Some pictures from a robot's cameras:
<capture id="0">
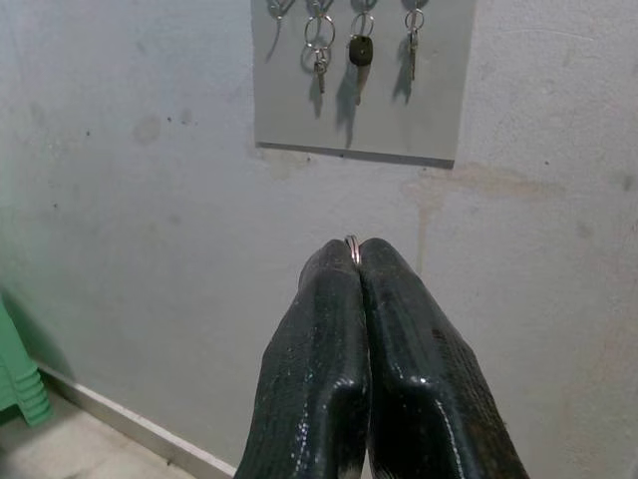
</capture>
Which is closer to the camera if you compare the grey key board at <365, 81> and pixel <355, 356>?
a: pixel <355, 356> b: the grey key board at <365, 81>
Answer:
a
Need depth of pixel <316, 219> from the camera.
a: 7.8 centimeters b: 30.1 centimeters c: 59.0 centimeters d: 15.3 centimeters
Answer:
c
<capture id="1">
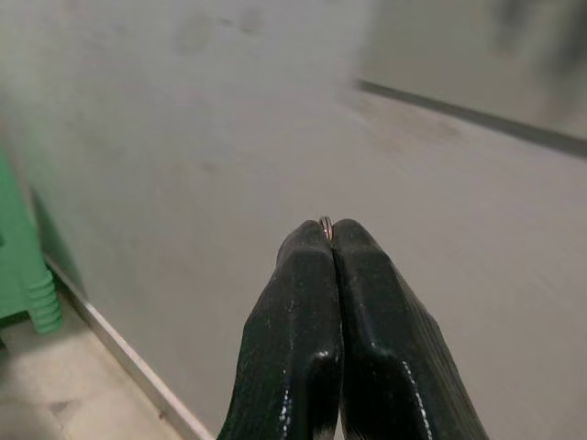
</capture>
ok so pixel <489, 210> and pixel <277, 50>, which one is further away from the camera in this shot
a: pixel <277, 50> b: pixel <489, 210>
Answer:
a
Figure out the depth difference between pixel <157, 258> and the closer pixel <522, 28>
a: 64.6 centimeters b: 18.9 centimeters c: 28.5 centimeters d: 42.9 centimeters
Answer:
d
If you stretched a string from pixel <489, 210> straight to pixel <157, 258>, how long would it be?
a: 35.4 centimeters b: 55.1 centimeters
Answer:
b
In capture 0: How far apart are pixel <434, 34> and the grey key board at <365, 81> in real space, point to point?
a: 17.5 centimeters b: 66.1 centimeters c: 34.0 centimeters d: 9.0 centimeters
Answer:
d
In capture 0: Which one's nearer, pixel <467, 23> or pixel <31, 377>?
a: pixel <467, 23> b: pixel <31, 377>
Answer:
a
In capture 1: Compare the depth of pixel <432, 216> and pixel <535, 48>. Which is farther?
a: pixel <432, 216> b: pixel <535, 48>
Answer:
a
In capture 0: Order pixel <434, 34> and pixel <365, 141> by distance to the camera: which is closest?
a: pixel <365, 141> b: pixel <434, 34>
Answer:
b
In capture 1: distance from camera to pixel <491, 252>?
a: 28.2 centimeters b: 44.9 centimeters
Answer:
a
